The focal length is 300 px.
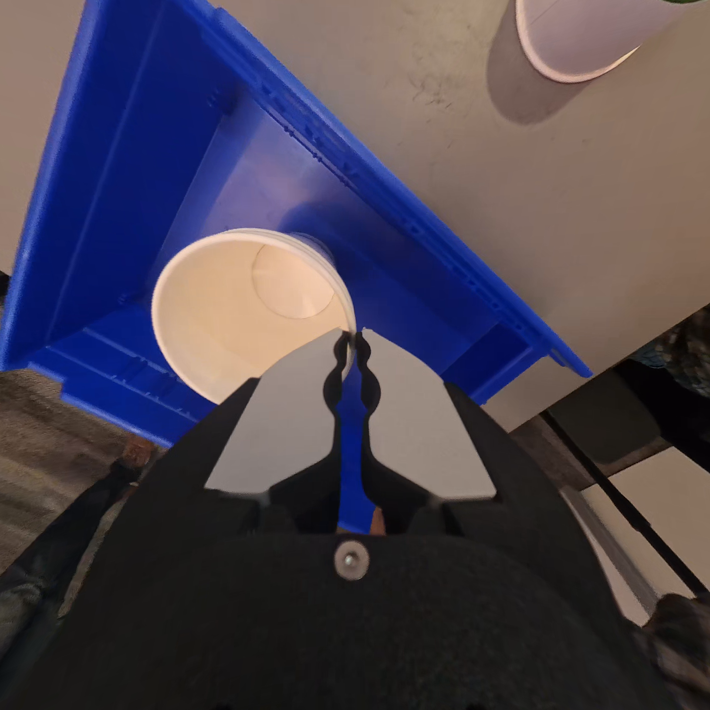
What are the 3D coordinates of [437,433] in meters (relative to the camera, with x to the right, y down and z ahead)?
(0.021, 0.020, 0.077)

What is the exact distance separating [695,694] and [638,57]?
1.560ft

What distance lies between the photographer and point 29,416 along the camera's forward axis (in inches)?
50.61

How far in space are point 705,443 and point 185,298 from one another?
72.5 centimetres

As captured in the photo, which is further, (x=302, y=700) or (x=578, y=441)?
(x=578, y=441)

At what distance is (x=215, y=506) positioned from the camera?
0.060 m

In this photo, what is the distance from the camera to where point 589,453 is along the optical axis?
433 mm

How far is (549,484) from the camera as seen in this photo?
0.066 meters

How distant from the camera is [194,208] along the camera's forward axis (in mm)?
221

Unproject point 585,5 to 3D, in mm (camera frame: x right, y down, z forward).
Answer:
(111, -168, 143)

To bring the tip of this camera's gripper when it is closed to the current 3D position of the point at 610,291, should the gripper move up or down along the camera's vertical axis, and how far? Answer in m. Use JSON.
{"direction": "up", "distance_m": 0.045}

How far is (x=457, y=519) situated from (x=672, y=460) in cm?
202.1

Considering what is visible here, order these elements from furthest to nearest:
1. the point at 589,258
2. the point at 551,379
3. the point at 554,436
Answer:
the point at 554,436 > the point at 551,379 > the point at 589,258

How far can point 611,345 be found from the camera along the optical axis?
0.938 ft

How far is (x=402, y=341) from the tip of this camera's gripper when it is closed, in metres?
0.142

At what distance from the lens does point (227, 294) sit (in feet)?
0.502

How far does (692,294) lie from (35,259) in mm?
467

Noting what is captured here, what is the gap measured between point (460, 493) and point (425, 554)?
18mm

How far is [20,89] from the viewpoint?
189 mm

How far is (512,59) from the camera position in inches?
7.30

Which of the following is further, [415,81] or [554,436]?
[554,436]

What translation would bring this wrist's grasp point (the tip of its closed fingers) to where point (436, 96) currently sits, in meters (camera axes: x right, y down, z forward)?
(0.054, -0.158, 0.050)

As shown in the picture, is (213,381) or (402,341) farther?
(402,341)

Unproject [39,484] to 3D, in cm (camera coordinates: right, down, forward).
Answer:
(-159.6, 65.5, 150.5)

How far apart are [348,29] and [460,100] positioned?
0.262 ft

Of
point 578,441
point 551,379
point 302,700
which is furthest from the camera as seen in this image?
point 578,441

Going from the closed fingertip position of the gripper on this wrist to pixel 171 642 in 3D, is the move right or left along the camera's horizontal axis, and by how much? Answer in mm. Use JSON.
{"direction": "left", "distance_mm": 24}
